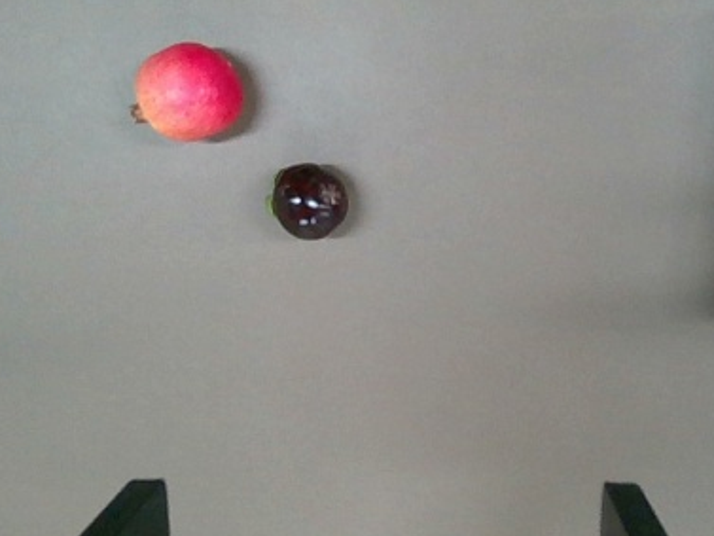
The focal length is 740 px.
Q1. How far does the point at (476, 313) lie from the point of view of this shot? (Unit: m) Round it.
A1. 0.62 meters

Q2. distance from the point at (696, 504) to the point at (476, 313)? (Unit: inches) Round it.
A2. 10 inches

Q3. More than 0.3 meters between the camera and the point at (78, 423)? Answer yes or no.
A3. yes

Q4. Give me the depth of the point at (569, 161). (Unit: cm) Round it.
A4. 59 centimeters

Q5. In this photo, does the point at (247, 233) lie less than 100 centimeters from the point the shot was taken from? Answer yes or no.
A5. yes

